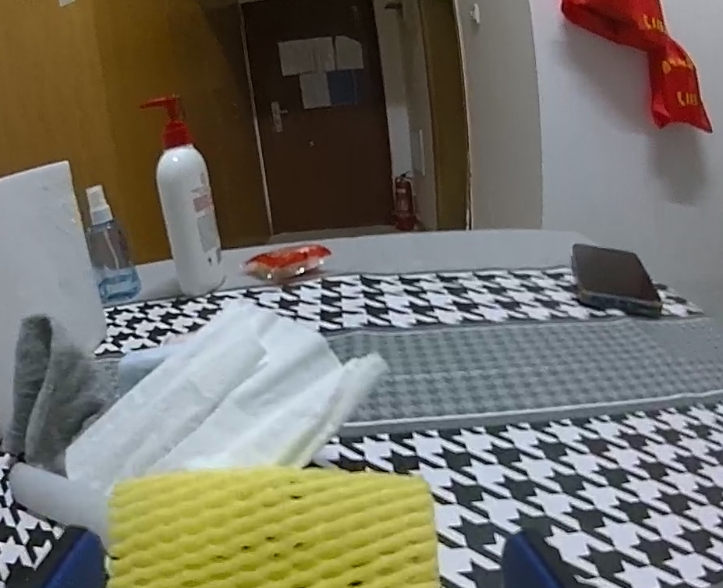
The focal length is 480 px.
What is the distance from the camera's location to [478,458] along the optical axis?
20.8cm

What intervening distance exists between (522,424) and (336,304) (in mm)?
206

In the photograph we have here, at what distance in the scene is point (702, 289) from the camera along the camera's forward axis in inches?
55.80

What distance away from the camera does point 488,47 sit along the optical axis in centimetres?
157.8

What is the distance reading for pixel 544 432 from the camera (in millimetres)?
221

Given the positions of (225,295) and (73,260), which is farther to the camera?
(225,295)

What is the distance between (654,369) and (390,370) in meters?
0.179

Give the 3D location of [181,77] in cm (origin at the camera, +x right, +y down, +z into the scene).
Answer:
(-80.3, -107.6, 201.0)

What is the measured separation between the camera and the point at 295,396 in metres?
0.188

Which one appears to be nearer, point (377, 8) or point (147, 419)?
point (147, 419)

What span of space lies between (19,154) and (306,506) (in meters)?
1.734

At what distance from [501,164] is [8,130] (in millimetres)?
1745

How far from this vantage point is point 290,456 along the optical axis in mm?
161

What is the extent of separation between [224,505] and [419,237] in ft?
1.584

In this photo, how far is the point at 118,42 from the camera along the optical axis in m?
1.349

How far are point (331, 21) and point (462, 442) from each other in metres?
3.982

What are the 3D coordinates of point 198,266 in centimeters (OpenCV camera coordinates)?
(-15.4, -3.0, 44.0)

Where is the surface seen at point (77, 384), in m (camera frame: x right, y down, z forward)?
(-0.145, 0.042, 0.210)

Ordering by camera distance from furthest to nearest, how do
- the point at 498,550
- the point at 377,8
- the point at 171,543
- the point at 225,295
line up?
the point at 377,8
the point at 225,295
the point at 498,550
the point at 171,543

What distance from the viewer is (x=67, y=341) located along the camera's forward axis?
0.675 feet

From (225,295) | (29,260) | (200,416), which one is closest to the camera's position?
(200,416)

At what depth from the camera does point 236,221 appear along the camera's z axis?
9.473 feet

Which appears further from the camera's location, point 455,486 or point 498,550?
point 455,486
